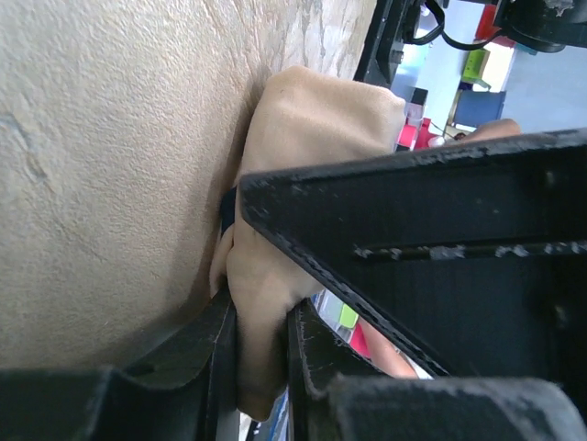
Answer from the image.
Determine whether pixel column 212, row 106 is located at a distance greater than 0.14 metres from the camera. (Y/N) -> N
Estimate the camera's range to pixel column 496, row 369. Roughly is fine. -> 0.09 metres
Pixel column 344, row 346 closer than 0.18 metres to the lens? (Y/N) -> Y
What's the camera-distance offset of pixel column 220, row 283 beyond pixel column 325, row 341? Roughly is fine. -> 0.04 metres
